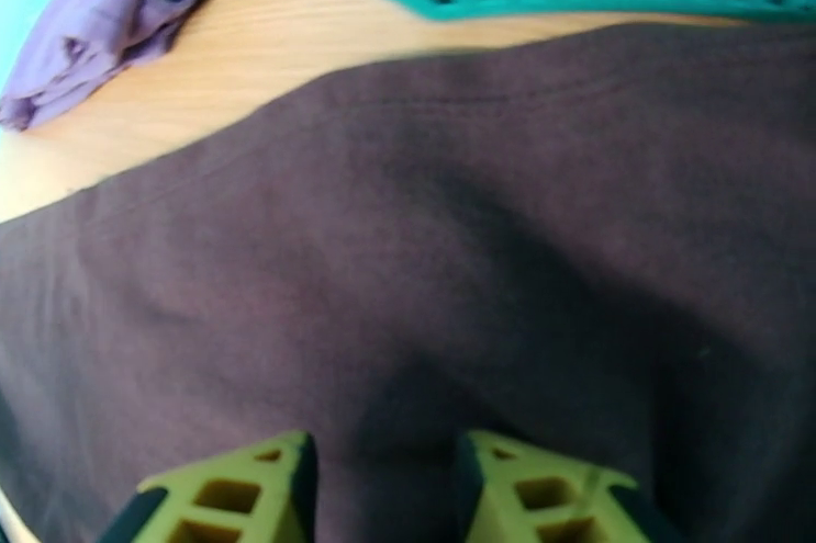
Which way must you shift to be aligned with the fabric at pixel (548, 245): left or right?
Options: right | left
right
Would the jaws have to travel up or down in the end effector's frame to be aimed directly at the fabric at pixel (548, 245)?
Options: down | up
up
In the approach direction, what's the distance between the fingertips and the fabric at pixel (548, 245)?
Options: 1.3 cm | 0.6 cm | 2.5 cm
2.5 cm
